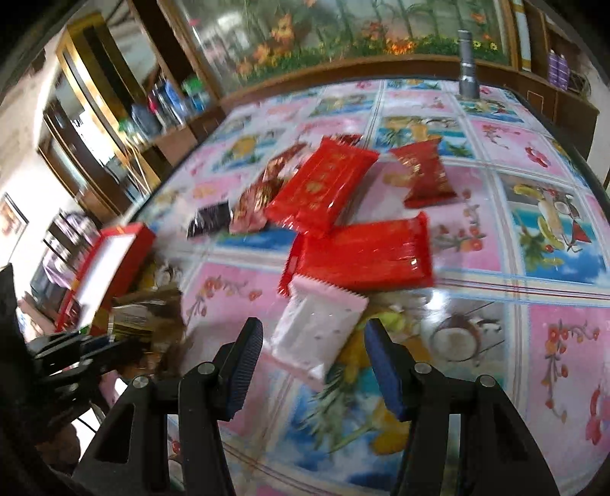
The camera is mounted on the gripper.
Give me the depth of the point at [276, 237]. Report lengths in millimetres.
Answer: about 217 mm
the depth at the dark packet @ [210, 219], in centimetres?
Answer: about 25.0 cm
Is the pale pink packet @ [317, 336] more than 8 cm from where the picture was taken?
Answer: yes
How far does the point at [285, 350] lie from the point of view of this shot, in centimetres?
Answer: about 13.3 cm
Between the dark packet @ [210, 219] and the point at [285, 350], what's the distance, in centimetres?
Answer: about 18.4 cm
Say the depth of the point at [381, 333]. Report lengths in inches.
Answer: about 4.0 in
